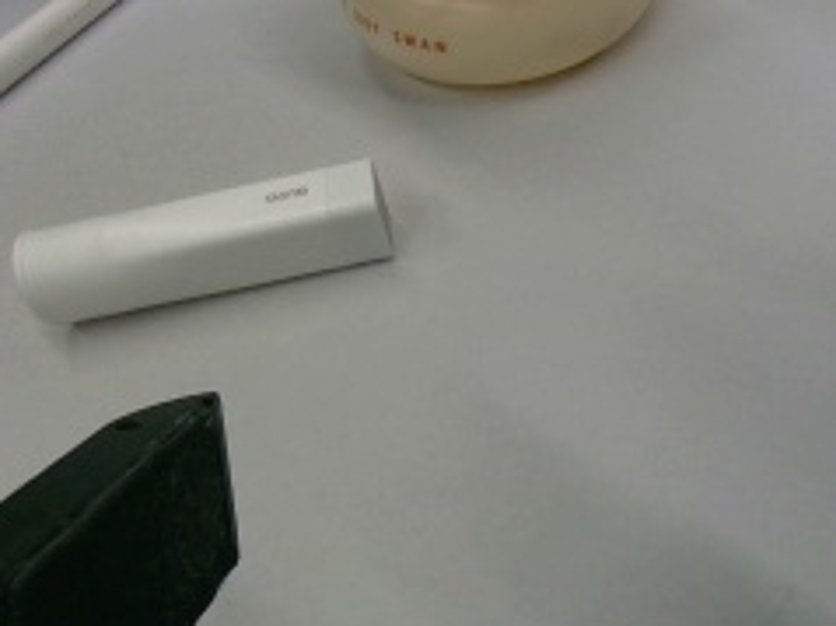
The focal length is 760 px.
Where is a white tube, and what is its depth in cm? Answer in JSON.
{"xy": [288, 229], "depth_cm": 18.3}
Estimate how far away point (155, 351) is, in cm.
18.9
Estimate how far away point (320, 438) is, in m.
0.168
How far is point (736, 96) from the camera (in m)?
0.218
